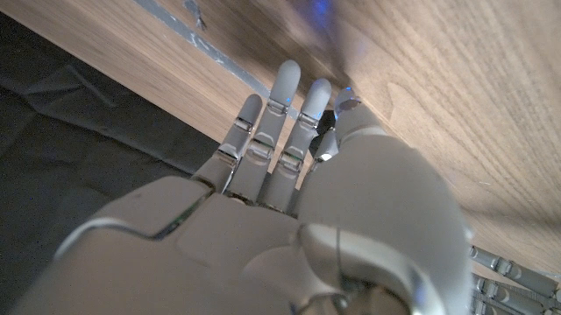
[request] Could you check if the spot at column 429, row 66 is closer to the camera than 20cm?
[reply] yep
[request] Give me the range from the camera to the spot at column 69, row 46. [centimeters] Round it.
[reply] The camera is 31cm from the spot at column 69, row 46.
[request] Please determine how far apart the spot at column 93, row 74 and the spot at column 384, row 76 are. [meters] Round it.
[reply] Estimated: 0.51m.
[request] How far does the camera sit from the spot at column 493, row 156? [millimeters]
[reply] Roughly 158mm from the viewpoint.
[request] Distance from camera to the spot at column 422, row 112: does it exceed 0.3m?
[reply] nope
